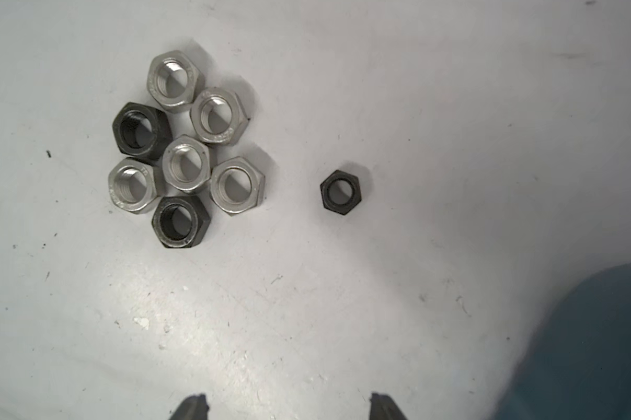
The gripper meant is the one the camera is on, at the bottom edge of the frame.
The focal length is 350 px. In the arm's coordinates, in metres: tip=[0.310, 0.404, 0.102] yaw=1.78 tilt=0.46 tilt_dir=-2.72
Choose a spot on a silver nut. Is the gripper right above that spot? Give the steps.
Silver nut: at (233, 205)
Going straight down, the gripper lands at: (311, 322)
Error right in the picture ≈ -0.037 m
Error up in the picture ≈ 0.054 m
Picture right, in the arm's axes = (cos(yaw), sin(yaw)) = (cos(1.78), sin(1.78)) = (-0.208, 0.978)
Picture up, in the arm's axes = (-sin(yaw), cos(yaw)) = (-0.978, -0.208)
Move = error right × picture right + error up × picture up = -0.037 × (-0.208, 0.978) + 0.054 × (-0.978, -0.208) = (-0.045, -0.047) m
Target = tip + move = (0.310, 0.404) + (-0.045, -0.047) = (0.265, 0.357) m
Length of the move = √((-0.045)² + (-0.047)²) = 0.065 m
Lined up (within 0.02 m)? 0.065 ≥ 0.02, so no
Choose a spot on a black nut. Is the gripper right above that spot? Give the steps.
Black nut: at (142, 142)
Going straight down, the gripper lands at: (311, 322)
Error right in the picture ≈ -0.086 m
Error up in the picture ≈ 0.083 m
Picture right, in the arm's axes = (cos(yaw), sin(yaw)) = (cos(1.78), sin(1.78)) = (-0.208, 0.978)
Picture up, in the arm's axes = (-sin(yaw), cos(yaw)) = (-0.978, -0.208)
Move = error right × picture right + error up × picture up = -0.086 × (-0.208, 0.978) + 0.083 × (-0.978, -0.208) = (-0.063, -0.101) m
Target = tip + move = (0.310, 0.404) + (-0.063, -0.101) = (0.247, 0.303) m
Length of the move = √((-0.063)² + (-0.101)²) = 0.119 m
Lined up (within 0.02 m)? 0.119 ≥ 0.02, so no
